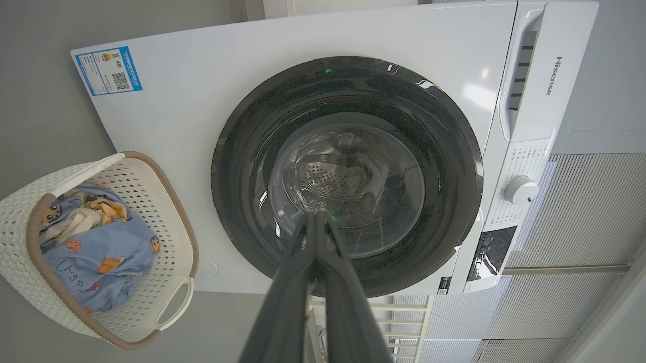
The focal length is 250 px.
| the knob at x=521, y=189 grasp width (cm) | 5 |
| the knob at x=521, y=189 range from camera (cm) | 43 |
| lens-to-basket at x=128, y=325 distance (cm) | 39 |
